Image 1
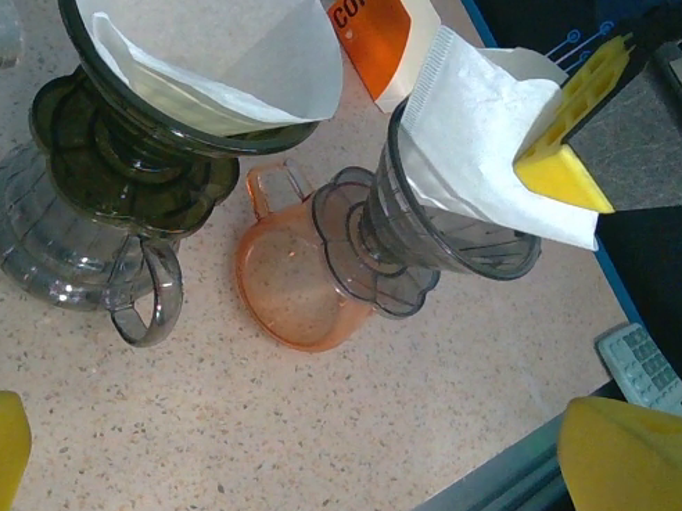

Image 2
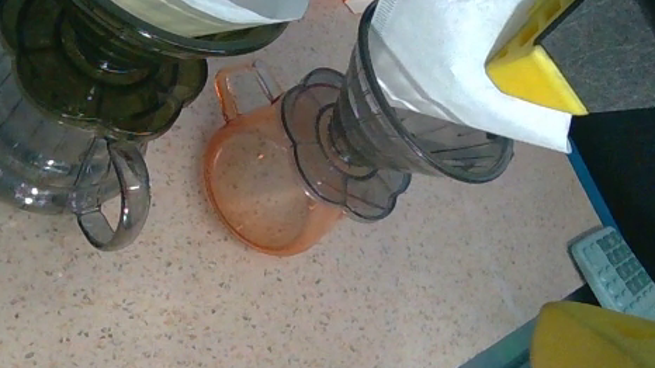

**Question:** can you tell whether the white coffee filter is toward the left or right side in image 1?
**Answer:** Right

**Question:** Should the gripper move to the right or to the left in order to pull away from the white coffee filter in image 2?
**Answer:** Left

